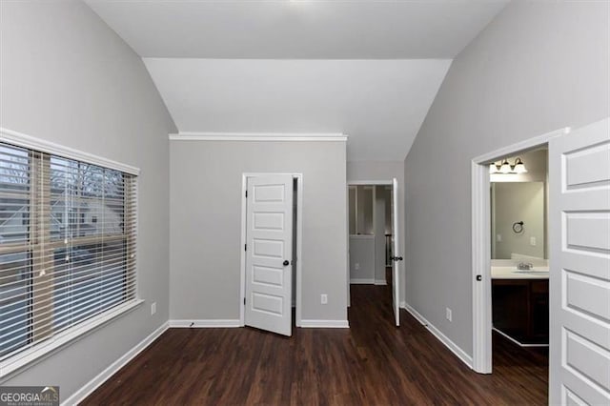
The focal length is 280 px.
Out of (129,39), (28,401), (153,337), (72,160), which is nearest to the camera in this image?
(28,401)

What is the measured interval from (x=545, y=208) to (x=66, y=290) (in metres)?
5.15

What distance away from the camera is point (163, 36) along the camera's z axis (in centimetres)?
267

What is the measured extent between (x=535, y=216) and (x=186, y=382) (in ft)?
14.5

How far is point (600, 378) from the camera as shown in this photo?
1488mm

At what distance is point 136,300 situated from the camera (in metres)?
3.00

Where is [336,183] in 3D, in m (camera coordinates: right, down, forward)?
(0.43, -0.27, 3.83)

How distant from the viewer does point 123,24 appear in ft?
8.25

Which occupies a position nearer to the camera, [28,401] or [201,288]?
[28,401]

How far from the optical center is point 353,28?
253cm

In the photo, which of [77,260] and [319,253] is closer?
[77,260]

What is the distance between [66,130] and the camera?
6.89 ft

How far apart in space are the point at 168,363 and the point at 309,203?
236cm

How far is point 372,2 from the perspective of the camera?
87.0 inches

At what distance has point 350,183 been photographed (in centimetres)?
460

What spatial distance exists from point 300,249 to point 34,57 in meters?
3.03

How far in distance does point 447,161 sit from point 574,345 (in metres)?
2.03

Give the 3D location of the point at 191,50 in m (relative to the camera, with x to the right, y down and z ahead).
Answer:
(-1.17, -1.57, 2.90)

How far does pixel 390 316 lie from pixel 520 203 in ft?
7.66

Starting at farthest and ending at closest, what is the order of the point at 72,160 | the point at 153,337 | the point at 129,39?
the point at 153,337 > the point at 129,39 > the point at 72,160

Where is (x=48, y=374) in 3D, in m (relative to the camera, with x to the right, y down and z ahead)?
(-1.75, 1.17, 1.92)

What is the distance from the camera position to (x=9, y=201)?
1.74m

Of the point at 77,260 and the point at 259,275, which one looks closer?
the point at 77,260
